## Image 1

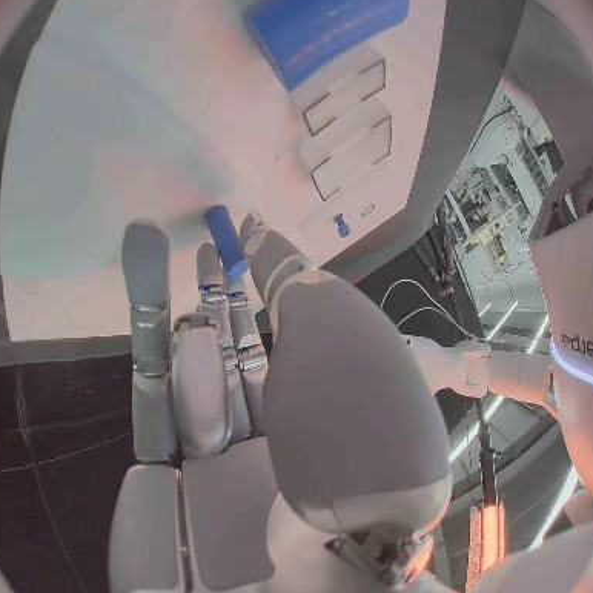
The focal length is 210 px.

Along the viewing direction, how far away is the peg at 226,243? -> Maybe 124 millimetres.
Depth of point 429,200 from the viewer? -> Estimated at 366 millimetres.
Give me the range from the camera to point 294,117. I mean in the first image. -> It's about 110 millimetres away.
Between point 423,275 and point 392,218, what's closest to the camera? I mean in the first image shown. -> Point 392,218 is nearer.
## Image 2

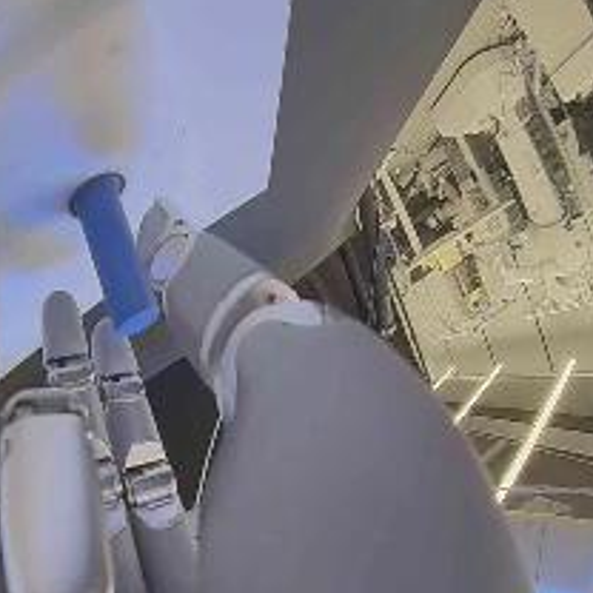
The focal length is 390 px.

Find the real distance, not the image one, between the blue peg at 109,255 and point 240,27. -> 72 millimetres
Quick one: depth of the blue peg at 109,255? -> That's 111 millimetres.
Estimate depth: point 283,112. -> 179 millimetres from the camera.
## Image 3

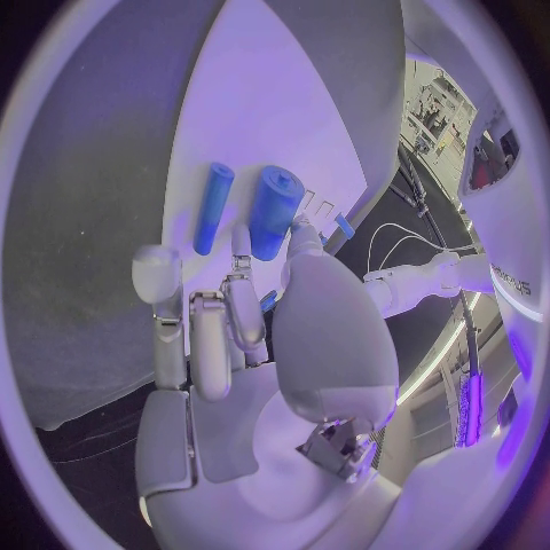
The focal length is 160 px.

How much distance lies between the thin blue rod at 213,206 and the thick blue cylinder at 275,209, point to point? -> About 41 millimetres, straight-line.
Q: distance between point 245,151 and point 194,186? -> 36 millimetres or so.
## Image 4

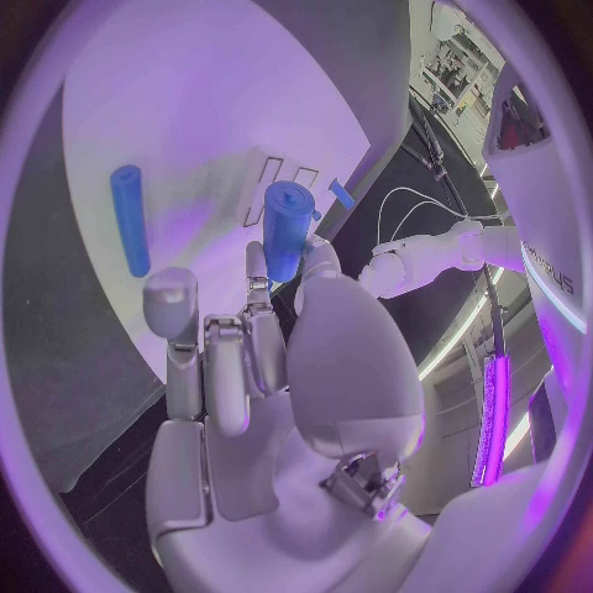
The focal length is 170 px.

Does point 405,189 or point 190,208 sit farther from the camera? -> Point 405,189, it's more distant.
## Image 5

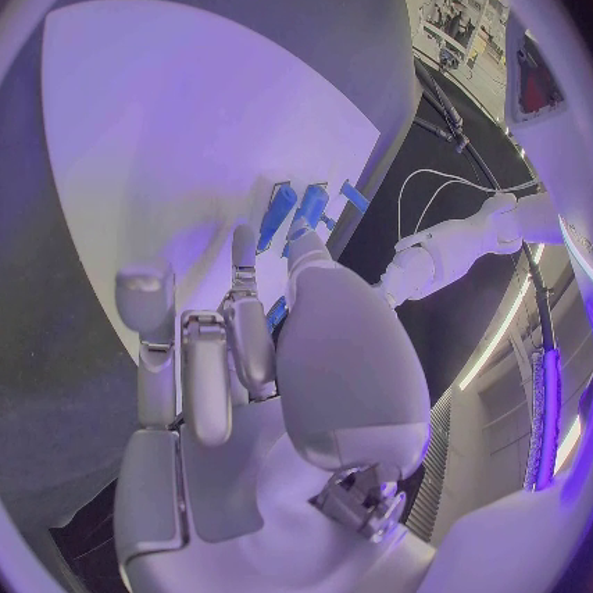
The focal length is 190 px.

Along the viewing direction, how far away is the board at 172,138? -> 55 millimetres, roughly.
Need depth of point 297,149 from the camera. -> It's roughly 129 millimetres from the lens.
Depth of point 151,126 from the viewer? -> About 45 millimetres from the camera.
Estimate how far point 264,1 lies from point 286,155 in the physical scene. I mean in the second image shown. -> Approximately 112 millimetres.
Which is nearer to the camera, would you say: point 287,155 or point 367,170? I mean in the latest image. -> The nearer one is point 287,155.
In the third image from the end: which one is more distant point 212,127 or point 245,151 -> Probably point 245,151.
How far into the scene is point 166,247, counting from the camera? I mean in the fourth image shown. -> 95 millimetres, roughly.
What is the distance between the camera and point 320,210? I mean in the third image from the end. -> Approximately 168 millimetres.
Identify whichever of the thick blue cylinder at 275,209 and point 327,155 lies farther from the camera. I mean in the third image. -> Point 327,155 is further.
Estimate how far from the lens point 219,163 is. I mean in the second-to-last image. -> 87 millimetres, roughly.
